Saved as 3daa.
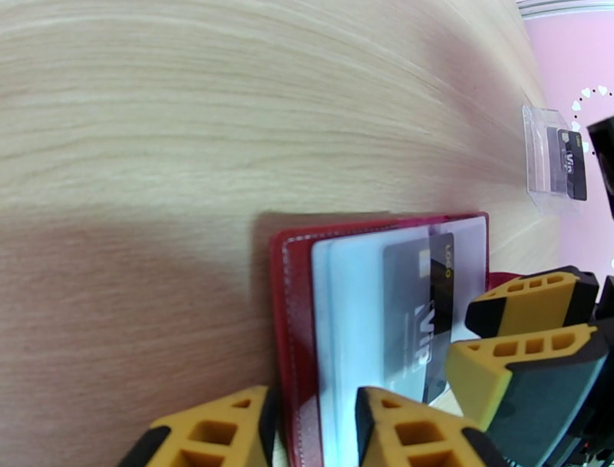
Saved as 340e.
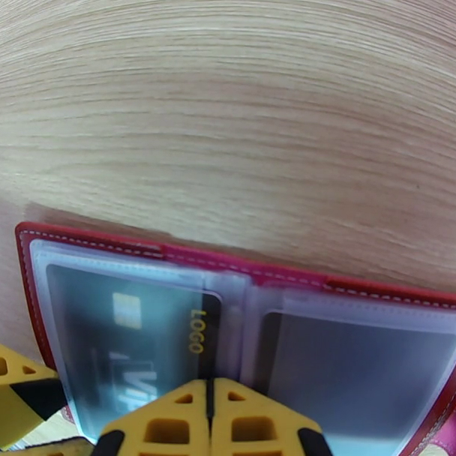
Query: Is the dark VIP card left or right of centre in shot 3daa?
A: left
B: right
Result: B: right
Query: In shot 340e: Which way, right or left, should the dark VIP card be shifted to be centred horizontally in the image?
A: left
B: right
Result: B: right
